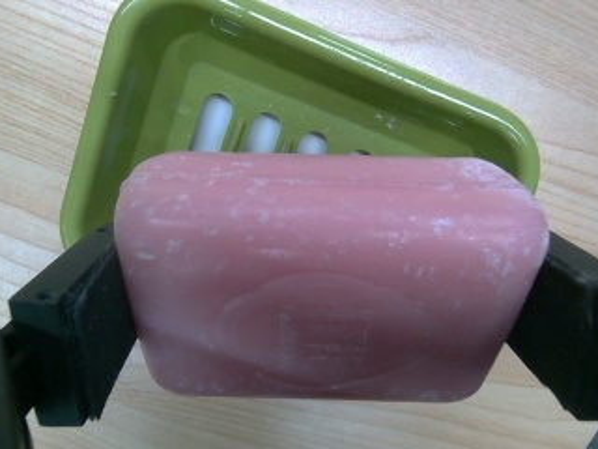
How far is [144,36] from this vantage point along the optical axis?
10.6cm

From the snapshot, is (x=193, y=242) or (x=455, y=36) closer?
(x=193, y=242)

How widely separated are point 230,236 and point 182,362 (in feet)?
0.11

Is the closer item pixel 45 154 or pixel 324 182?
pixel 324 182

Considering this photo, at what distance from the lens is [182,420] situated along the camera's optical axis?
6.83 inches

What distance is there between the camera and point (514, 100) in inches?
5.87

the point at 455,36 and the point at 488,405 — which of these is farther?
the point at 488,405

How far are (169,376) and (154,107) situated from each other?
83 millimetres

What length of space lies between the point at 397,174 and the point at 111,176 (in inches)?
3.44

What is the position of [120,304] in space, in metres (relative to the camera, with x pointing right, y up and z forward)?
(-0.032, -0.014, 0.073)

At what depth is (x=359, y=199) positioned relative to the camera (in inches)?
2.56

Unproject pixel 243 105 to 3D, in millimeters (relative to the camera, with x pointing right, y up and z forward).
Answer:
(-18, 40, 135)

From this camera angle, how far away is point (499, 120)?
0.368 feet

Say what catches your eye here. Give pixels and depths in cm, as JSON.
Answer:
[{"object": "pink soap bar", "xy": [329, 281], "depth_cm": 6.7}, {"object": "green soap dish", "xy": [128, 113], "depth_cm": 11.5}]

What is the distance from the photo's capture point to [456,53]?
144 millimetres

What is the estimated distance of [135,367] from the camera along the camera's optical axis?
16.7 cm

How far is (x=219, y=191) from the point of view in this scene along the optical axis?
6.5 centimetres

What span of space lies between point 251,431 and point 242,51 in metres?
0.15
